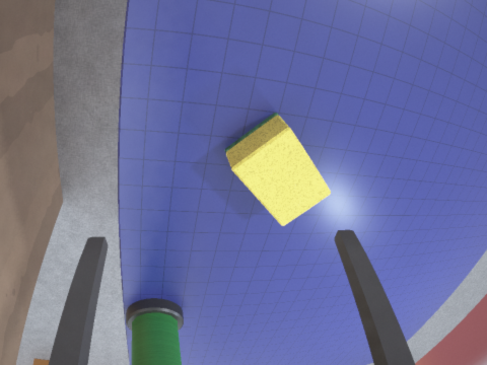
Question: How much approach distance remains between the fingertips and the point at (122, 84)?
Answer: About 18.1cm along the axis.

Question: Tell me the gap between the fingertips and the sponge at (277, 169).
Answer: Close to 18.0cm.

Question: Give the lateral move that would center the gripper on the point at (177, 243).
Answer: Just about 4.1cm left.

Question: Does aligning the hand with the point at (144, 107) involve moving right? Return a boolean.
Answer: false

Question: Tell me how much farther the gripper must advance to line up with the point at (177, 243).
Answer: Around 16.4cm to go.

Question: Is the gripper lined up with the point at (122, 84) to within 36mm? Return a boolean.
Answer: false

